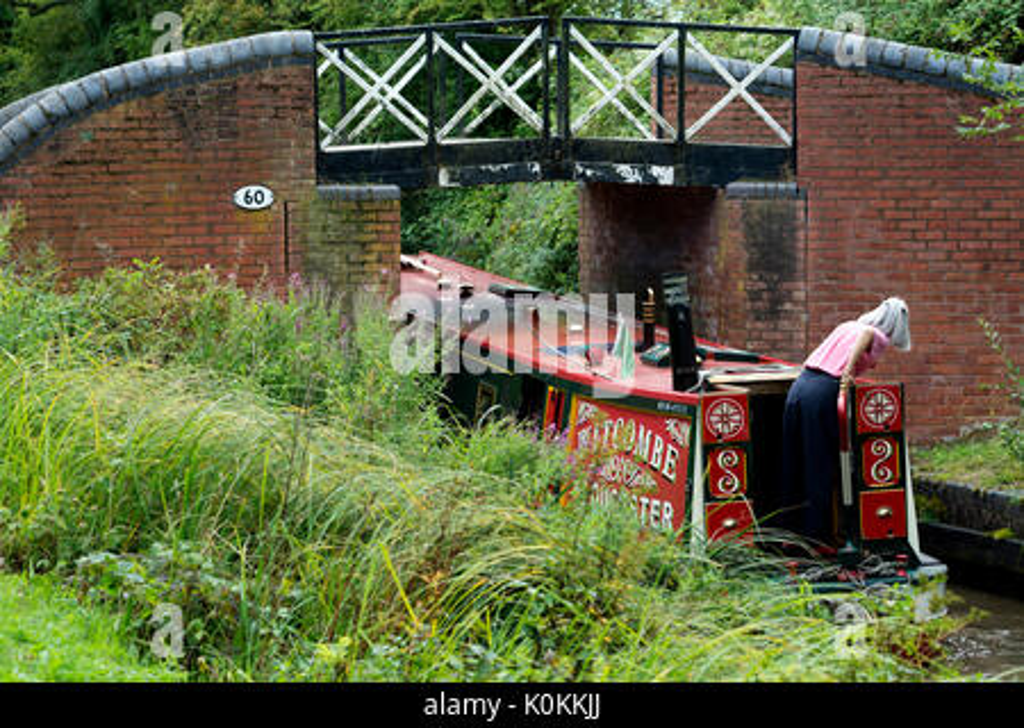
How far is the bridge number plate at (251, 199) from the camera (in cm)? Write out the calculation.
Edges: (232, 198), (274, 198)
Actual span ≈ 34.4 cm
Apparent span = 274 - 232 = 42 px
Focal length ≈ 2660 px
Depth = focal length * actual span / apparent span = 2660 * 34.4 / 42 = 2178.7 cm
